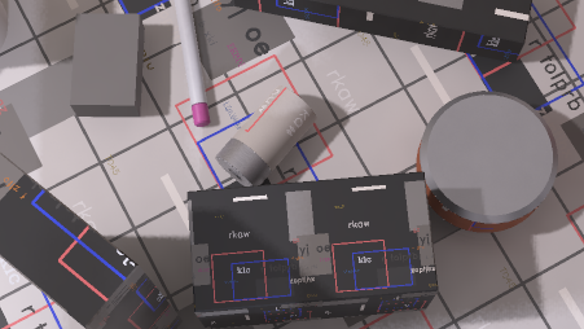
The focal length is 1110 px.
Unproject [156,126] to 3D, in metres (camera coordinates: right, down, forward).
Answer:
(-0.088, -0.025, 0.724)

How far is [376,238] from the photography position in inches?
24.64

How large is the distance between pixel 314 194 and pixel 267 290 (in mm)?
61

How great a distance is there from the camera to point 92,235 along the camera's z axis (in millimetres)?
515

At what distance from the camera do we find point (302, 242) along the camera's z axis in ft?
2.05

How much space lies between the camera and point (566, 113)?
2.371 ft

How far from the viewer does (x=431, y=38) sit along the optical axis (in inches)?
28.46

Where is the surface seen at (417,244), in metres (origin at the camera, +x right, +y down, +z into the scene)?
(0.071, 0.045, 0.625)

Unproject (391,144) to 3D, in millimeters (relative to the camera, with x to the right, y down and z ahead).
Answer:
(64, -13, 719)

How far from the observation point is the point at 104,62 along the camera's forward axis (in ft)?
2.33

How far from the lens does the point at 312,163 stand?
71.6 centimetres

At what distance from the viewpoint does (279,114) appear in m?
0.69

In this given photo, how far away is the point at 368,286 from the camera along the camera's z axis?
61.8 centimetres
